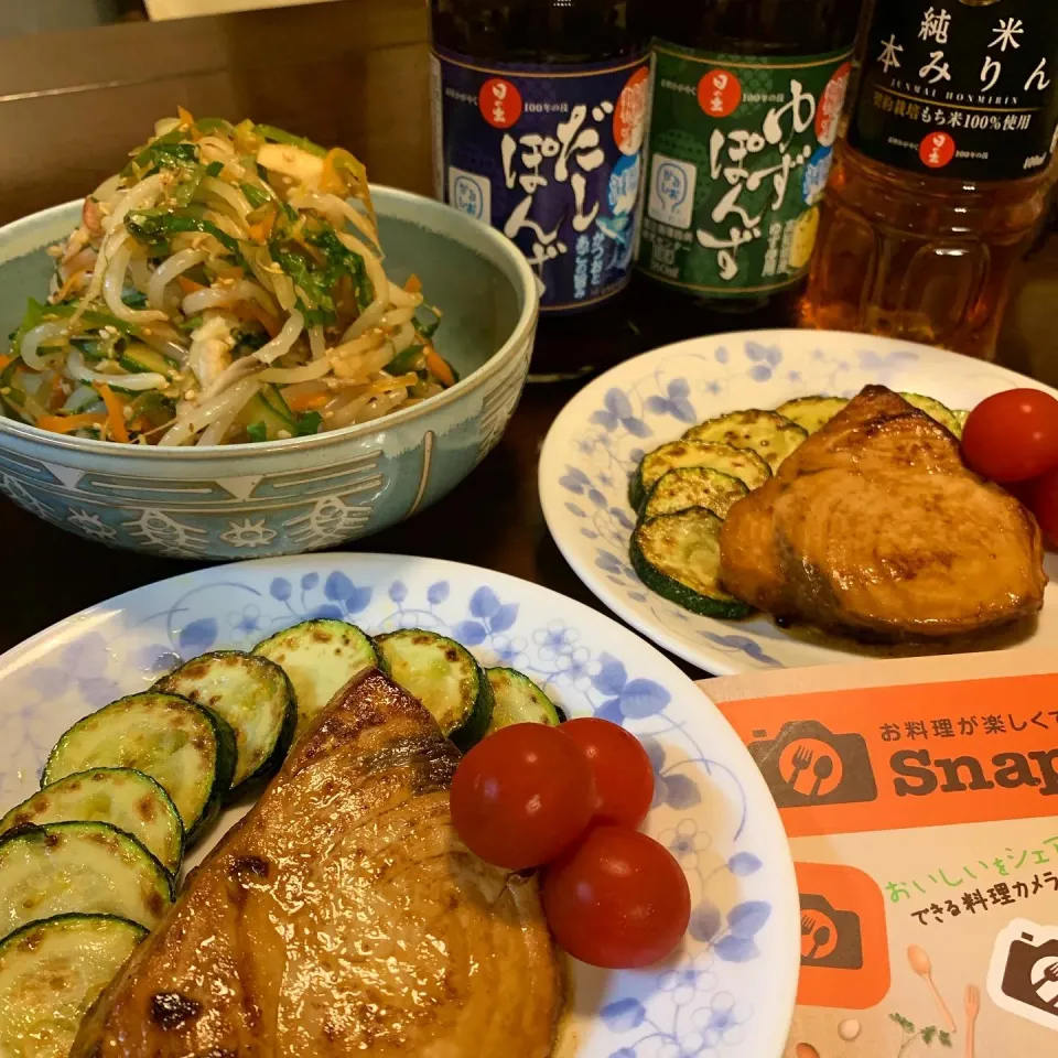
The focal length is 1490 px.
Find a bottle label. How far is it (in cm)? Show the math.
Location: (547, 163)
Endpoints: (441, 49), (619, 289)
Apparent size = sqrt((619 - 441)^2 + (289 - 49)^2) = 299 px
True size ≈ 9.2 cm
Depth = focal length * true size / apparent size = 1490 * 9.2 / 299 = 45.8 cm
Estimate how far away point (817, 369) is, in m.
0.51
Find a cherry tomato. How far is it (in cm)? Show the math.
Location: (617, 899)
Endpoints: (544, 874), (687, 924)
Apparent size = sqrt((687 - 544)^2 + (924 - 874)^2) = 151 px
True size ≈ 3.2 cm
Depth = focal length * true size / apparent size = 1490 * 3.2 / 151 = 31.6 cm
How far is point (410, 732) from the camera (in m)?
0.34
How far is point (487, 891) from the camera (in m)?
0.32
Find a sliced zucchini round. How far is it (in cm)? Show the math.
Location: (155, 751)
Endpoints: (67, 731), (233, 768)
Apparent size = sqrt((233 - 67)^2 + (768 - 731)^2) = 170 px
True size ≈ 4.0 cm
Depth = focal length * true size / apparent size = 1490 * 4.0 / 170 = 35.1 cm
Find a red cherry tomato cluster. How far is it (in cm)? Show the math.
Location: (578, 834)
Endpoints: (498, 731), (666, 953)
Apparent size = sqrt((666 - 498)^2 + (953 - 731)^2) = 278 px
True size ≈ 5.9 cm
Depth = focal length * true size / apparent size = 1490 * 5.9 / 278 = 31.6 cm
